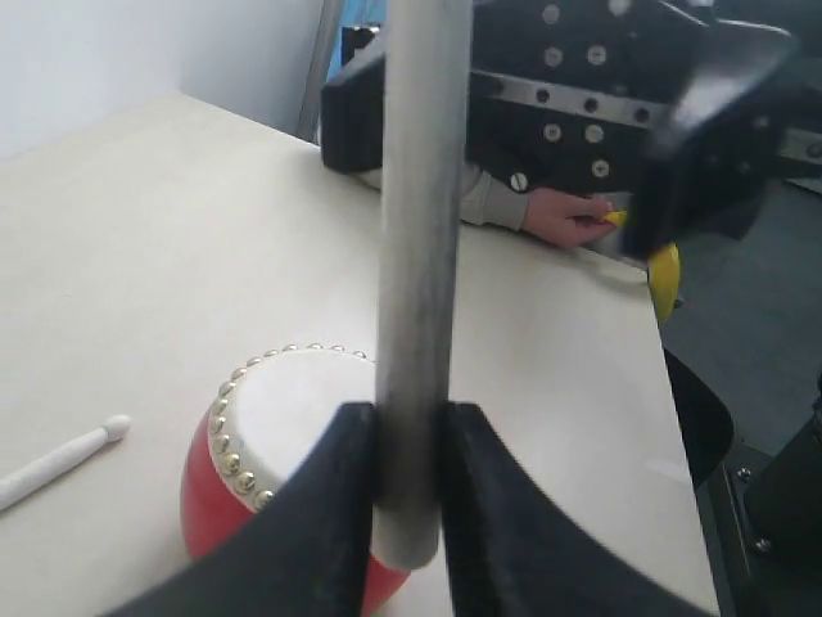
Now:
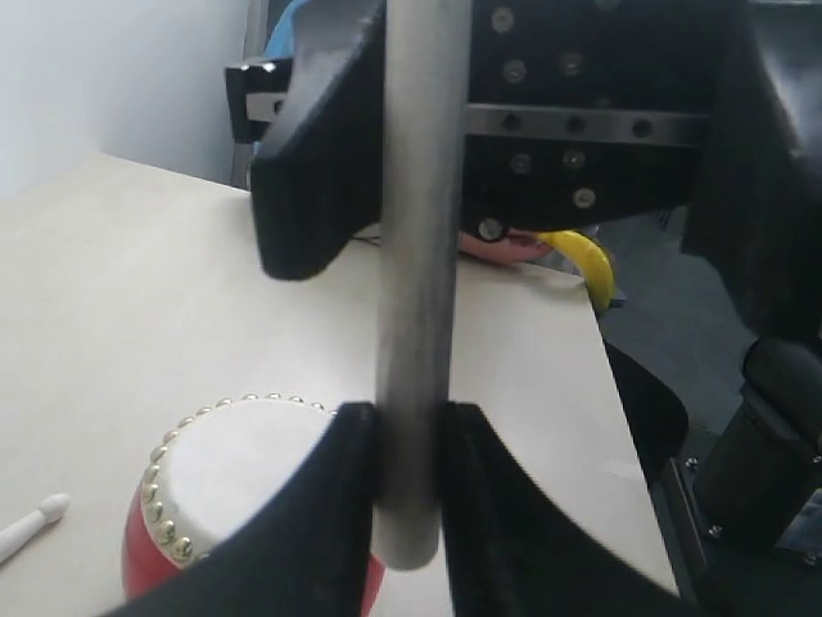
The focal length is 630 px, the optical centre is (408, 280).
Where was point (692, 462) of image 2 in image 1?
[745, 472]
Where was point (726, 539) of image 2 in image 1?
[775, 553]
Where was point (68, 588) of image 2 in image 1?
[125, 505]
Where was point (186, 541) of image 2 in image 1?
[250, 476]
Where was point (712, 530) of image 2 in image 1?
[760, 543]
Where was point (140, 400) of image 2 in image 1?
[203, 336]
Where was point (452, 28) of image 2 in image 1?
moved
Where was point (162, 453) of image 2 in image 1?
[230, 388]
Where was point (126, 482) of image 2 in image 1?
[185, 413]
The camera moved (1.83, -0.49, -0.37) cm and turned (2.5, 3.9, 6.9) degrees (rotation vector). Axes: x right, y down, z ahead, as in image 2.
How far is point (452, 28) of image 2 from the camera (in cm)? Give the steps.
Same point in image 1: it moved, so can't triangulate
Depth by eye ~ 10.3 cm
